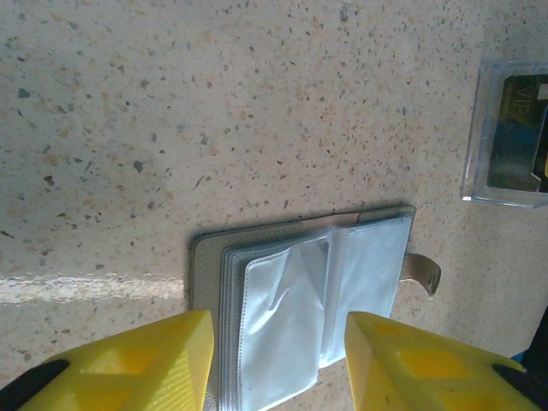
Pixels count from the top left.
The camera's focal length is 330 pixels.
Query: If this photo were printed on thin paper, held up to a light and viewed from the back, on which side would the dark card at (522, 128) be: right or left?
Result: left
Query: Camera's-eye view: which sideways move, right or left, would carry the gripper clear of the dark card at (522, 128)?
Result: left
